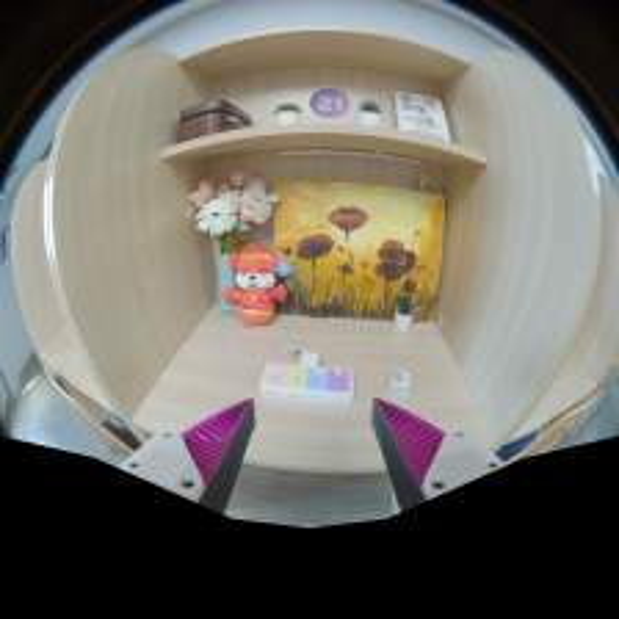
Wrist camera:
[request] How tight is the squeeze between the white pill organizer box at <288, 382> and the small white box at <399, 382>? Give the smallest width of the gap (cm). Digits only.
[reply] 8.0
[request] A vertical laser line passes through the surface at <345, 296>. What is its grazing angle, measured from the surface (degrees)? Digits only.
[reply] 10
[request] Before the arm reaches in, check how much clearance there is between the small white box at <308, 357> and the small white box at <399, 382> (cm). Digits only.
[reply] 15.7
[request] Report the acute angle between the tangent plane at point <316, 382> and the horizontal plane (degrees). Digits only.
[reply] 3
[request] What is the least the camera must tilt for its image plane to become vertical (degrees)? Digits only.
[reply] 30
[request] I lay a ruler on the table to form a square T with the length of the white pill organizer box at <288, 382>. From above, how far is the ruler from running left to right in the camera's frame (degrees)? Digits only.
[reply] 86
